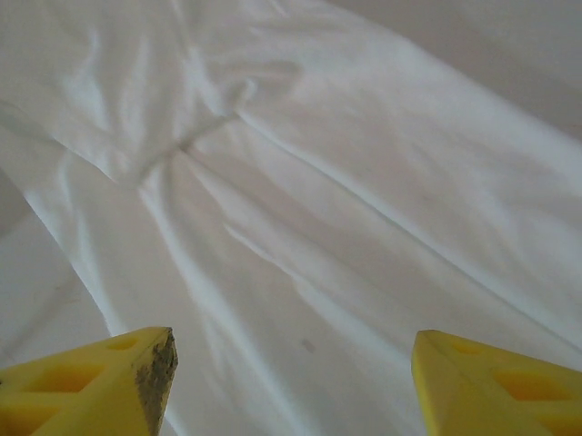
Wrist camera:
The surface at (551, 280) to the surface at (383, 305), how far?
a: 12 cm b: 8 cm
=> b
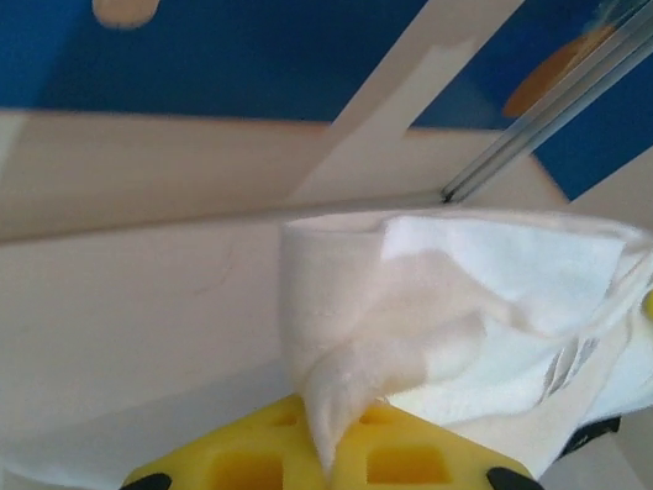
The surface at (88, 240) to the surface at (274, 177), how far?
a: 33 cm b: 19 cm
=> b
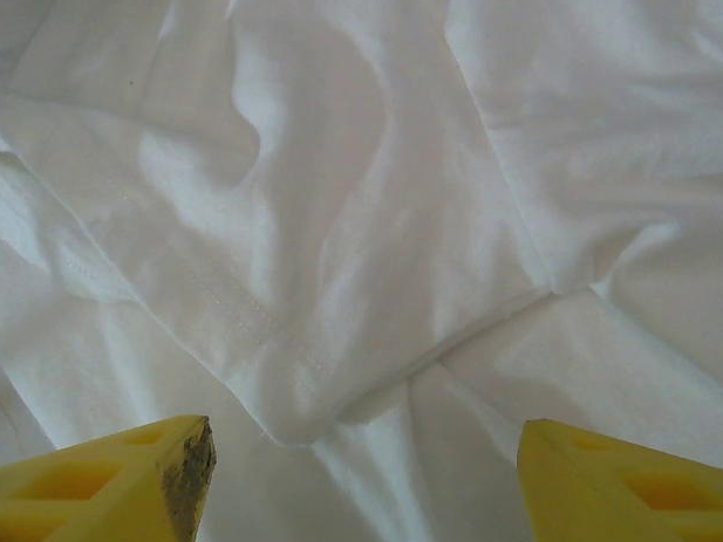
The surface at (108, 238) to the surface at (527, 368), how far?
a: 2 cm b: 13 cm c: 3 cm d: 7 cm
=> b
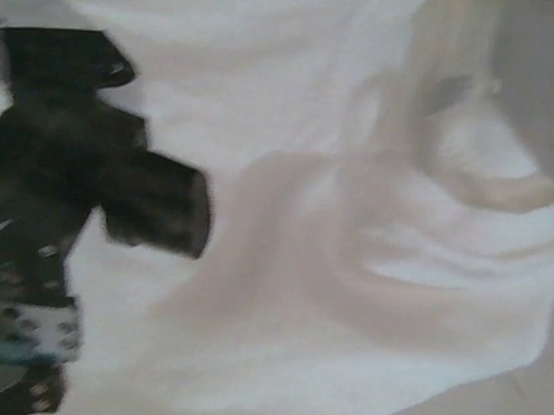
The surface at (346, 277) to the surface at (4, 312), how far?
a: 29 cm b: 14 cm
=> b
